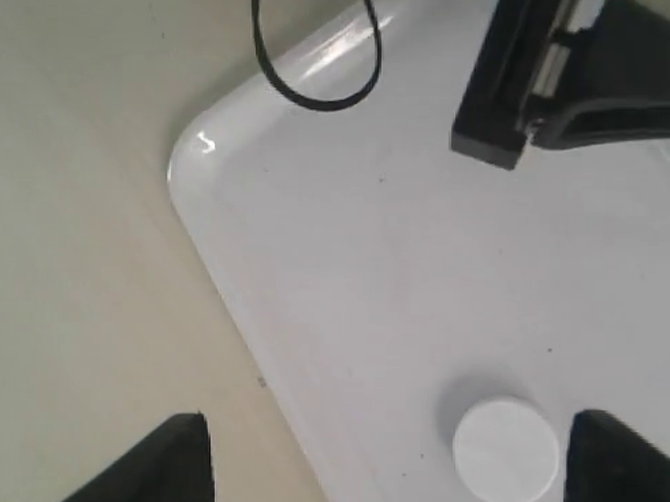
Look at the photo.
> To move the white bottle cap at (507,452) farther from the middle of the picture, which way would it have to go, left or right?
Right.
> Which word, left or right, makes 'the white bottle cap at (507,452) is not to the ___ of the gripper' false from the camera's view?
Right.
